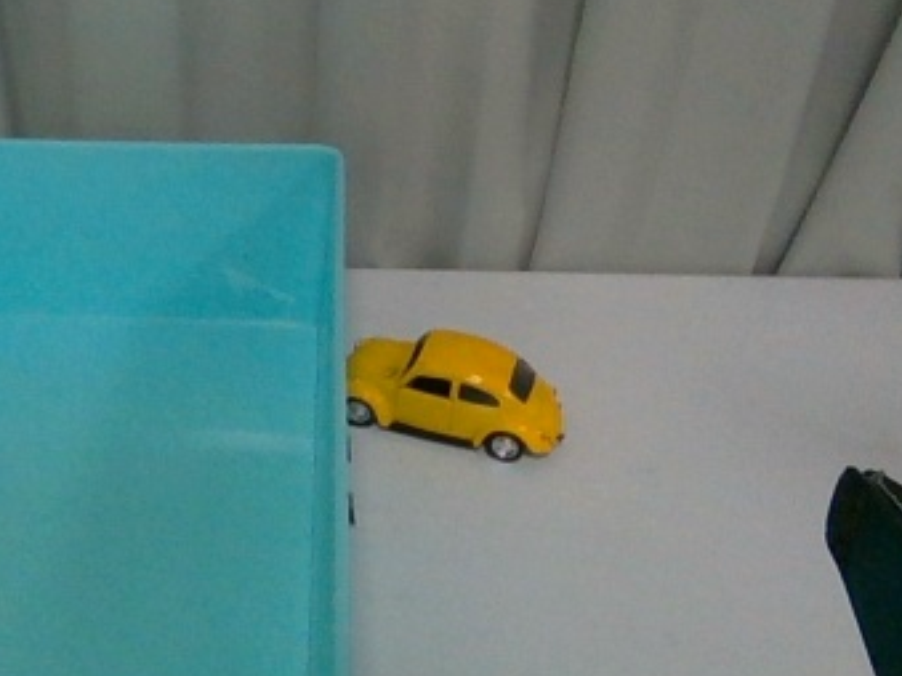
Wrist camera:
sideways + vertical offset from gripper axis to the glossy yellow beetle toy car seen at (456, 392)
64 mm right / 220 mm down.
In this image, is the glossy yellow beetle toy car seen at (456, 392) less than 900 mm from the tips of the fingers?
Yes.
